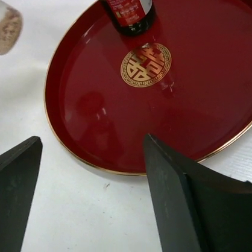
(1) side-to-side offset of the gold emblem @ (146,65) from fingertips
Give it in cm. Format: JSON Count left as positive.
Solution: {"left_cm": -7}
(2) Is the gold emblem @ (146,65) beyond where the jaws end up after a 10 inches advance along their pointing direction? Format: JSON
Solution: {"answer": false}
